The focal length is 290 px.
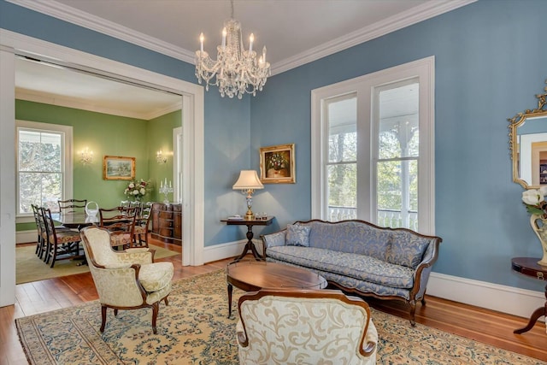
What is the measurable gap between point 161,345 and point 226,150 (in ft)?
11.4

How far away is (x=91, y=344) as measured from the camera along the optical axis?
7.86 feet

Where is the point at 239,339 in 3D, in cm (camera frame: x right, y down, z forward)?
(-18, 82, 150)

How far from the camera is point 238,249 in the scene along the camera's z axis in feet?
18.2

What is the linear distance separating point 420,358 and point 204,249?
359 centimetres

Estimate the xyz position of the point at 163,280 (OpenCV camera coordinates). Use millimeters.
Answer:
(-1026, 918, 2705)

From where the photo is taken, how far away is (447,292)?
3322 mm

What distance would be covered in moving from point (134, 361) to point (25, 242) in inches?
243

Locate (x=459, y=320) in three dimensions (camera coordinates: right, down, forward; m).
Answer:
(1.80, 1.34, 2.80)

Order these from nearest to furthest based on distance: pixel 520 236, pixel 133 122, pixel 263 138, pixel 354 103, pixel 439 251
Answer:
1. pixel 520 236
2. pixel 439 251
3. pixel 354 103
4. pixel 263 138
5. pixel 133 122

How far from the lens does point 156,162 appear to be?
796 centimetres

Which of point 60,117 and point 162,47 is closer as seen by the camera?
point 162,47

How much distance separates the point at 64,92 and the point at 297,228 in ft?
19.9

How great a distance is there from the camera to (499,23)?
9.89 feet

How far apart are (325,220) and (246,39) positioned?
2896 mm

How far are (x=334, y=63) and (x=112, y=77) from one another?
3.17 meters

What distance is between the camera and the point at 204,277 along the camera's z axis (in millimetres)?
4172

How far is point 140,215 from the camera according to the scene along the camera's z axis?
5758 millimetres

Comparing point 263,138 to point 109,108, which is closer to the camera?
point 263,138

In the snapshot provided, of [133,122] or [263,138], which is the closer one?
[263,138]

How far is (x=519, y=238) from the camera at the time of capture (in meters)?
2.89

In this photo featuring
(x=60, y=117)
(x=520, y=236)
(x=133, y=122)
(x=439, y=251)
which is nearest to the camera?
(x=520, y=236)

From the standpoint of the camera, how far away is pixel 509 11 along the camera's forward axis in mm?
2955
